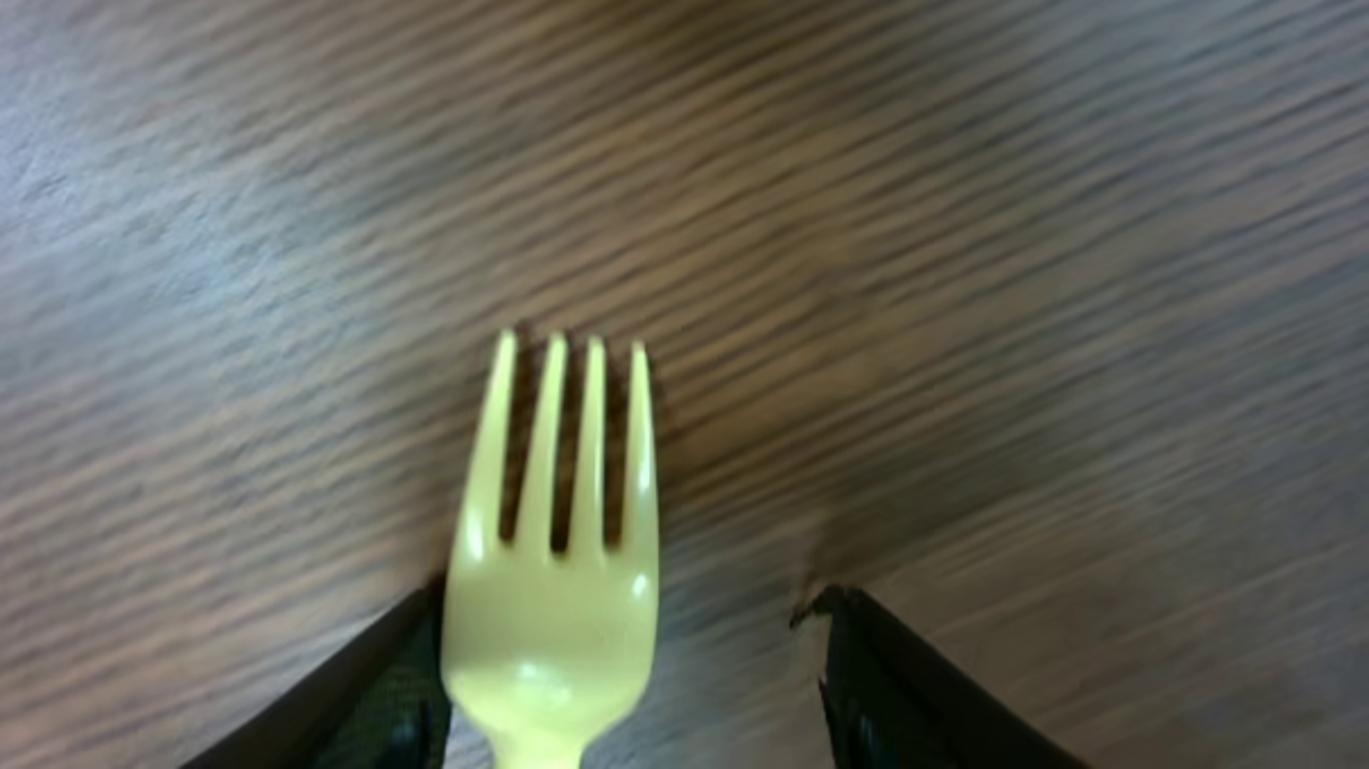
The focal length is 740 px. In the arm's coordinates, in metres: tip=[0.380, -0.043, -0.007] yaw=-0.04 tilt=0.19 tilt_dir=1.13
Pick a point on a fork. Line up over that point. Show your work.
Fork: at (550, 611)
Where the gripper would land: (639, 623)
Error right in the image ≈ -0.011 m
Error up in the image ≈ 0.004 m
Image right, in the arm's axes = (cos(yaw), sin(yaw)) = (cos(-0.04), sin(-0.04)) = (0.999, -0.040)
Image up, in the arm's axes = (-sin(yaw), cos(yaw)) = (0.040, 0.999)
Move = error right × image right + error up × image up = -0.011 × (0.999, -0.040) + 0.004 × (0.040, 0.999) = (-0.011, 0.004) m
Target = tip + move = (0.380, -0.043) + (-0.011, 0.004) = (0.369, -0.039) m
Distance to move = √((-0.011)² + 0.004²) = 0.012 m
Lined up already (within 0.02 m)? 0.012 < 0.02, so yes
